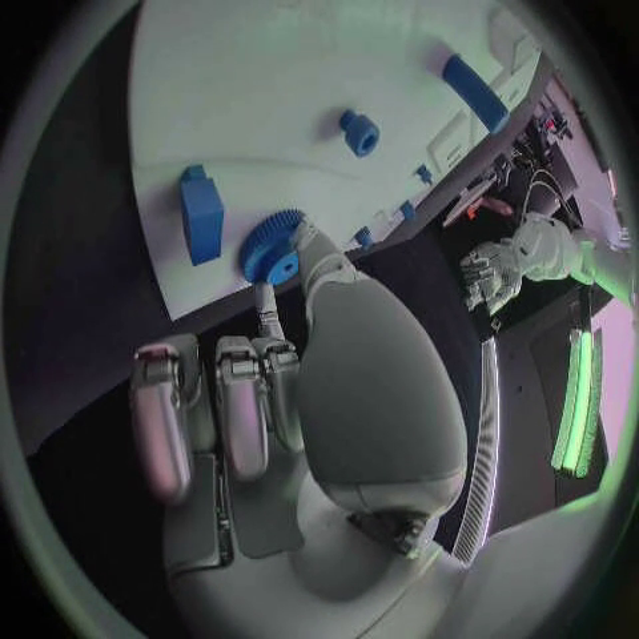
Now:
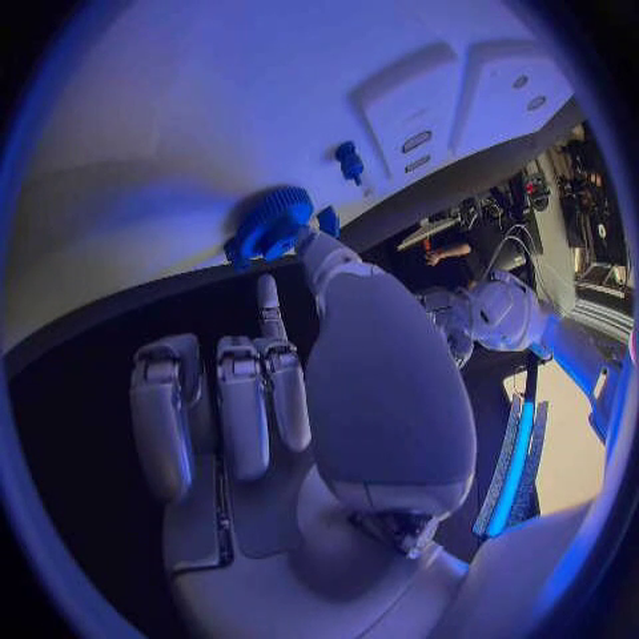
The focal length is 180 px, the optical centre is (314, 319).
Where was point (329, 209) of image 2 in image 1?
[408, 202]
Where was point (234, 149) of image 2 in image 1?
[385, 179]
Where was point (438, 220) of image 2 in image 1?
[476, 185]
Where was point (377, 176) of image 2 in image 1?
[433, 175]
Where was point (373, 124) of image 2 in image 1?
[435, 155]
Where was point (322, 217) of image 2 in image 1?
[405, 208]
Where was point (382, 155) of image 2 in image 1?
[437, 165]
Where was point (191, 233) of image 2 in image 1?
[349, 225]
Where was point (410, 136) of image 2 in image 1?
[450, 152]
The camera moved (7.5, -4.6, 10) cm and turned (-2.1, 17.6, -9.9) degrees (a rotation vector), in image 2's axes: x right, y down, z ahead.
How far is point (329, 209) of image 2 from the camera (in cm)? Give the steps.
Match in image 1: (408, 202)
Lens distortion: too large to triangulate
Depth ~ 16.2 cm
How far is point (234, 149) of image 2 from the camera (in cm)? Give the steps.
Match in image 1: (385, 179)
Lens distortion: too large to triangulate
Depth ~ 6.2 cm
